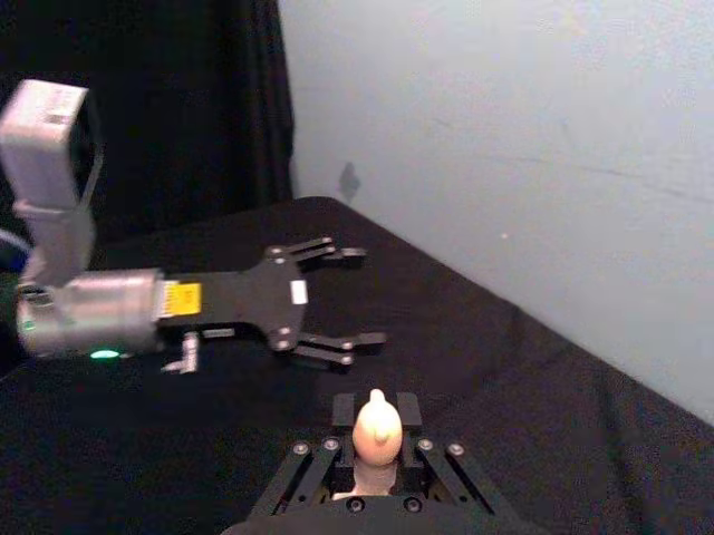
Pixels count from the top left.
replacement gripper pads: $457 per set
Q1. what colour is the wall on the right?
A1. it's a pale bluish grey.

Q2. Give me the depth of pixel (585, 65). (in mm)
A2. 371

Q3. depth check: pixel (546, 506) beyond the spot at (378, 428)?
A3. Yes

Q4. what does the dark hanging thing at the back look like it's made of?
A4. it looks like it's made of fabric.

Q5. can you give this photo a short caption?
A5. two robot grippers over a dark table

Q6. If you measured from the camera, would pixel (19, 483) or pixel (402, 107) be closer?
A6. pixel (19, 483)

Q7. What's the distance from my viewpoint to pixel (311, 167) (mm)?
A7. 856

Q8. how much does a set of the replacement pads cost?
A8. $457 per set

